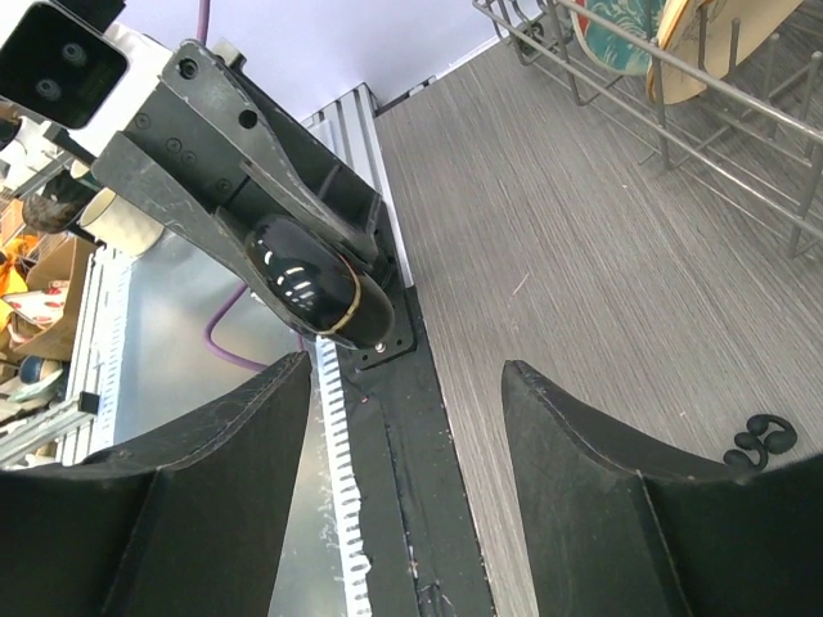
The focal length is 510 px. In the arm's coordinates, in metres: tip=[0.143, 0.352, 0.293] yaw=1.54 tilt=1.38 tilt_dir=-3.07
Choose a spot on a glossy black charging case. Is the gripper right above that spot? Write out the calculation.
Glossy black charging case: pixel (306, 279)
Going straight down, the gripper lands at: (584, 489)
Gap right in the image ≈ -0.017 m
Gap up in the image ≈ 0.020 m
Image right, in the arm's axes = (cos(yaw), sin(yaw)) = (cos(1.54), sin(1.54)) = (0.031, 1.000)
Image up, in the arm's axes = (-sin(yaw), cos(yaw)) = (-1.000, 0.031)
Move = gap right × image right + gap up × image up = -0.017 × (0.031, 1.000) + 0.020 × (-1.000, 0.031) = (-0.021, -0.016) m
Target = tip + move = (0.143, 0.352) + (-0.021, -0.016) = (0.122, 0.336) m
Length of the move = √((-0.021)² + (-0.016)²) = 0.026 m
Lined up (within 0.02 m)? 0.026 ≥ 0.02, so no
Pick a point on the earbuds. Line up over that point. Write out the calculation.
Earbuds: pixel (756, 437)
Going straight down, the gripper lands at: (584, 489)
Gap right in the image ≈ 0.114 m
Gap up in the image ≈ 0.024 m
Image right, in the arm's axes = (cos(yaw), sin(yaw)) = (cos(1.54), sin(1.54)) = (0.031, 1.000)
Image up, in the arm's axes = (-sin(yaw), cos(yaw)) = (-1.000, 0.031)
Move = gap right × image right + gap up × image up = 0.114 × (0.031, 1.000) + 0.024 × (-1.000, 0.031) = (-0.020, 0.115) m
Target = tip + move = (0.143, 0.352) + (-0.020, 0.115) = (0.123, 0.467) m
Length of the move = √((-0.020)² + 0.115²) = 0.117 m
Lined up to begin with (within 0.02 m)? 0.117 ≥ 0.02, so no
